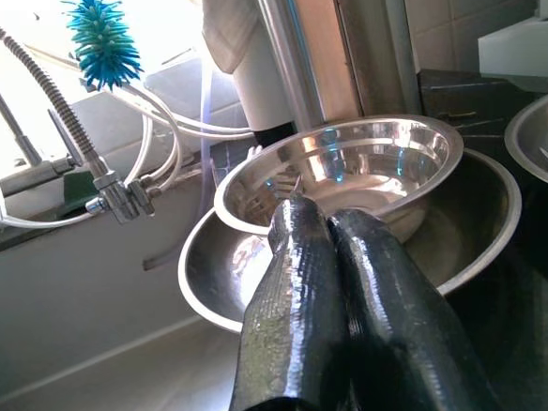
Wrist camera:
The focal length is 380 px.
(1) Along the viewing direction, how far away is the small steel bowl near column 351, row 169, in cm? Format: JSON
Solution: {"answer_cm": 27.1}
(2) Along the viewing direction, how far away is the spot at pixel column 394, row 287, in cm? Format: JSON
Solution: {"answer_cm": 6.3}
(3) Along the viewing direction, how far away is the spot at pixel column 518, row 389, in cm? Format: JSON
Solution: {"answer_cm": 12.9}
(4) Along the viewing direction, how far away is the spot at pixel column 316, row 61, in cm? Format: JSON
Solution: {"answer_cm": 29.8}
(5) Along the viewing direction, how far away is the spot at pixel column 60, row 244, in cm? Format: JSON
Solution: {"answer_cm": 50.8}
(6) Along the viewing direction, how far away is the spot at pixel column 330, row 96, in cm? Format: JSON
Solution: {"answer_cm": 30.6}
